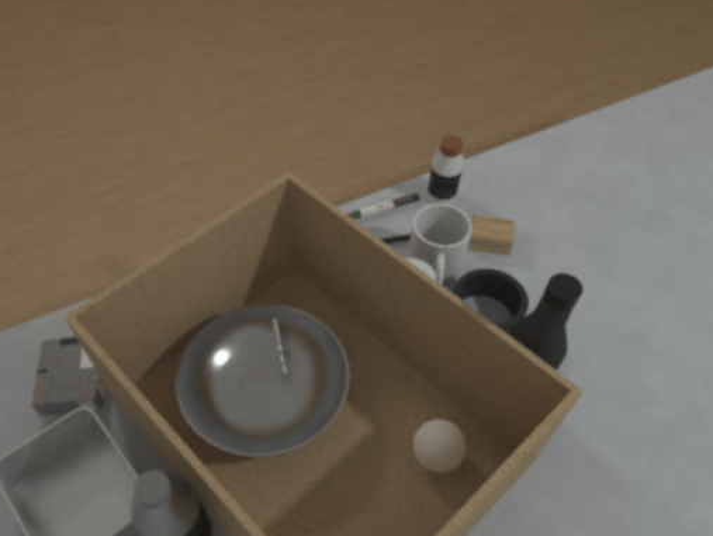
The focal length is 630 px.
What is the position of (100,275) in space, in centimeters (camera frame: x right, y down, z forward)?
(-73.3, 1.9, 175.6)

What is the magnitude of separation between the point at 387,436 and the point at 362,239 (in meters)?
0.228

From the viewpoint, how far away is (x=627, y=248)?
0.915 m

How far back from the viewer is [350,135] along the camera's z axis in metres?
2.168

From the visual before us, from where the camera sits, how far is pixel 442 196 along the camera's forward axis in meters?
0.937

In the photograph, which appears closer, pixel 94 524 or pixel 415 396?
pixel 94 524

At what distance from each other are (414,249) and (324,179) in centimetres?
124.5

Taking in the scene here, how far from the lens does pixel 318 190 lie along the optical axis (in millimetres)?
1998

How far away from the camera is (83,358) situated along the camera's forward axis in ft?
2.411

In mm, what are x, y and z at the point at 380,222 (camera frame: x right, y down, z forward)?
(34, -65, 931)

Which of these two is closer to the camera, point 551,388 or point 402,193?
point 551,388

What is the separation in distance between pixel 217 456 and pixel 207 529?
99mm

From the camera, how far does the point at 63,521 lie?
25.05 inches

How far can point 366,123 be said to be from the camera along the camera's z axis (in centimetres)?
221.2

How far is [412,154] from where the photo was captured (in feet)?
6.951

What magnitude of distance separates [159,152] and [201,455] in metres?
1.595
